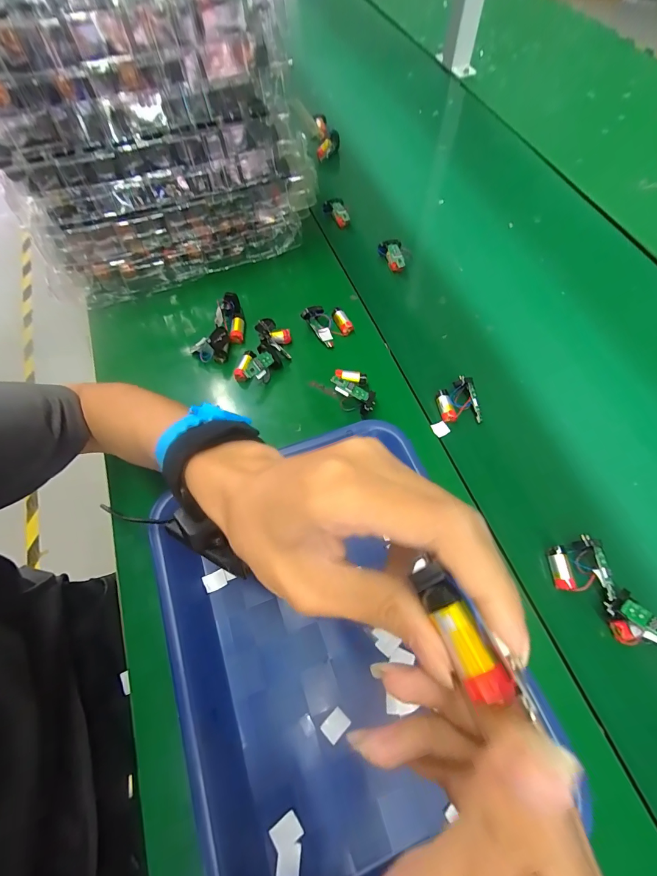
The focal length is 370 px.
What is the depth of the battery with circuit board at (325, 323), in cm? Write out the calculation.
Endpoints: (304, 309), (333, 347)
True span ≈ 5.9 cm
Span in the image = √((333 − 304)² + (347 − 309)²) = 48 px
Distance from the camera = focal length × true span / span in the image = 370 × 5.9 / 48 = 45.5 cm
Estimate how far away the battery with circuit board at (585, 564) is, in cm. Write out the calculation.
Endpoints: (584, 534), (609, 602)
True span ≈ 6.6 cm
Span in the image = √((609 − 584)² + (602 − 534)²) = 72 px
Distance from the camera = focal length × true span / span in the image = 370 × 6.6 / 72 = 33.9 cm
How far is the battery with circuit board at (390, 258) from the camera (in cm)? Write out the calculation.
Endpoints: (394, 239), (394, 273)
True span ≈ 4.7 cm
Span in the image = 273 − 239 = 34 px
Distance from the camera = focal length × true span / span in the image = 370 × 4.7 / 34 = 51.1 cm
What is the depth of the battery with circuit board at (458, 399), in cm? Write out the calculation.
Endpoints: (455, 379), (455, 422)
True span ≈ 4.7 cm
Span in the image = 422 − 379 = 43 px
Distance from the camera = focal length × true span / span in the image = 370 × 4.7 / 43 = 40.4 cm
